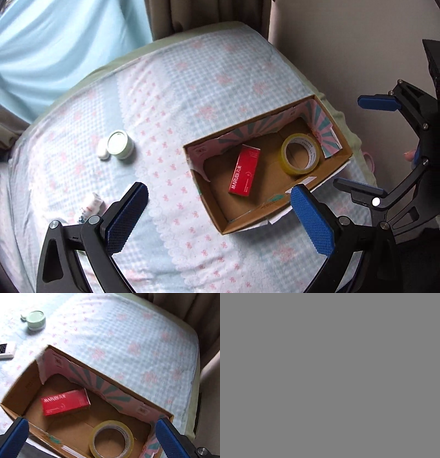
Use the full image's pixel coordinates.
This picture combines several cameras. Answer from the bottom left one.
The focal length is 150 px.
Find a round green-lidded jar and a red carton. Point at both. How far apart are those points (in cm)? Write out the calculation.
Round green-lidded jar: pixel (35, 320), depth: about 44.7 cm
Red carton: pixel (65, 402), depth: about 32.2 cm
Gap across the image: about 27.4 cm
Depth gap = 44.7 - 32.2 = 12.5 cm
Straight-line distance = sqrt(gap across the image^2 + depth gap^2) = sqrt(27.4^2 + 12.5^2) = 30.1 cm
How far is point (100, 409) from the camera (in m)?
0.357
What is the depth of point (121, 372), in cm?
41.6
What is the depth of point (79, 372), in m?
0.332
